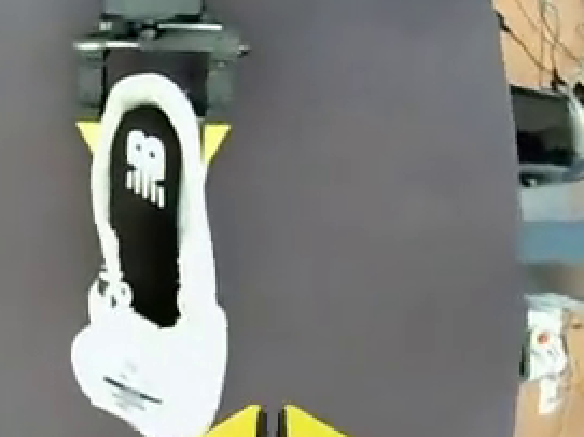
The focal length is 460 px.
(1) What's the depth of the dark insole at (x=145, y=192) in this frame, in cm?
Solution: Looks like 33.1 centimeters.
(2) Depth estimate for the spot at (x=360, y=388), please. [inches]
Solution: 16.6 inches, roughly.
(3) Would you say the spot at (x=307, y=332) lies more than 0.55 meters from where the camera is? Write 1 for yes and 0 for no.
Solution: 0
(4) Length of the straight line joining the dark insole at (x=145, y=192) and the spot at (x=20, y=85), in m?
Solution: Around 0.177 meters.
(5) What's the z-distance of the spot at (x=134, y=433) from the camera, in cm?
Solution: Roughly 36.4 centimeters from the viewpoint.
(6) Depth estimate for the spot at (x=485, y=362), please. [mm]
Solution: I'd say 462 millimeters.
